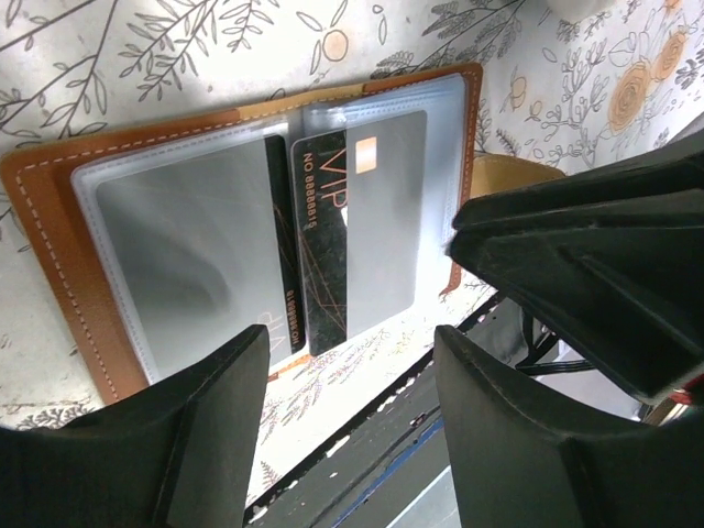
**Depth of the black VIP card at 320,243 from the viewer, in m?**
about 0.159 m

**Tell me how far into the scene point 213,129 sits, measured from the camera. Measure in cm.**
about 12.8 cm

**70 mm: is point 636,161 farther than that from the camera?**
yes

